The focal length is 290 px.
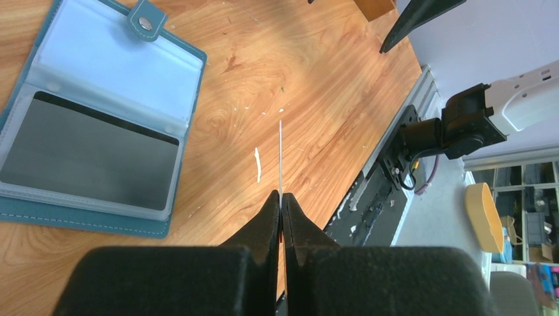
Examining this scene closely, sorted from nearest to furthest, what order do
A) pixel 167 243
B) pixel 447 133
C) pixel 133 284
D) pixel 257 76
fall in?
pixel 133 284 < pixel 167 243 < pixel 257 76 < pixel 447 133

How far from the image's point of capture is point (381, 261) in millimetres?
33

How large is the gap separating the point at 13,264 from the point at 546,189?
552.2 cm

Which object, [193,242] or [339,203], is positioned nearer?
[193,242]

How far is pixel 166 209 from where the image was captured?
0.196 metres

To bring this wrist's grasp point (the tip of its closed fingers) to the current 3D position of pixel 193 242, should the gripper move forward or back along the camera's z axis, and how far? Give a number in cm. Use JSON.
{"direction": "forward", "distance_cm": 7.1}

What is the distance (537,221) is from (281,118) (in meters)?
5.000

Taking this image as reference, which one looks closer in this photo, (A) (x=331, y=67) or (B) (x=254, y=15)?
(B) (x=254, y=15)

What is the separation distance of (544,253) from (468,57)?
4194 mm

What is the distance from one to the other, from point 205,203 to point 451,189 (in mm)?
635

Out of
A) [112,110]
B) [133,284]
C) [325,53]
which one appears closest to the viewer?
[133,284]

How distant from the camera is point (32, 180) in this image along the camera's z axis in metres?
0.150

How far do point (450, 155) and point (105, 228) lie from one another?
1.496 feet

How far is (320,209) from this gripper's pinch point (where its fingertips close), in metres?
0.188

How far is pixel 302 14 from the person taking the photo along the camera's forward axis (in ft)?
1.206

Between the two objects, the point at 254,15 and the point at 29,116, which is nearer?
the point at 29,116

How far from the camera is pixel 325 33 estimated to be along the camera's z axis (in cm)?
39.9

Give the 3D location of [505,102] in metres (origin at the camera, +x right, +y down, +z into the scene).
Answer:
(0.287, -0.076, 0.364)

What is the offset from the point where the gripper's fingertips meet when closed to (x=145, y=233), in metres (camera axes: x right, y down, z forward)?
(-0.093, 0.030, 0.040)

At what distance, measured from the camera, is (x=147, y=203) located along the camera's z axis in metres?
0.188

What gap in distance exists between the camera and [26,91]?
0.157m

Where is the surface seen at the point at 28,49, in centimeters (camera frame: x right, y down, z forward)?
(-15.3, -6.7, 16.8)

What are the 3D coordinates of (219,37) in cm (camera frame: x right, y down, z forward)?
(-6.1, -11.7, 26.8)

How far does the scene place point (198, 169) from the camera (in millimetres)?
231

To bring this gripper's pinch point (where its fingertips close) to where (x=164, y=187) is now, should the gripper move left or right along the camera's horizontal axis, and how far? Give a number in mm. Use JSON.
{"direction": "left", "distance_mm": 83}

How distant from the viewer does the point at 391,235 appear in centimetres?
42.9

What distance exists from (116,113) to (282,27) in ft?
0.732
